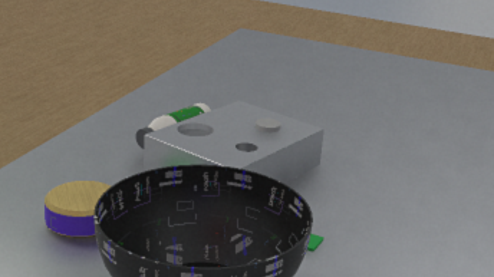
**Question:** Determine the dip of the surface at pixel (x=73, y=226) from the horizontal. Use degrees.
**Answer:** 90

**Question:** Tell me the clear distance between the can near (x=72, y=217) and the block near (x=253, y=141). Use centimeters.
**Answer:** 10.1

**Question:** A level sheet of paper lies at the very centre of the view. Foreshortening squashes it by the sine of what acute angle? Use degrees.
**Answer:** 23

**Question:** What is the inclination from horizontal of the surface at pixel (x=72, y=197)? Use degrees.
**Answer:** 0

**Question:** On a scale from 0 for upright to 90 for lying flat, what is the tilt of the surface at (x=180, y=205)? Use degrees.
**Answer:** 22

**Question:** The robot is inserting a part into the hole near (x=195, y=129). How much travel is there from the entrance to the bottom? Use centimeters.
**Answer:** 0.9

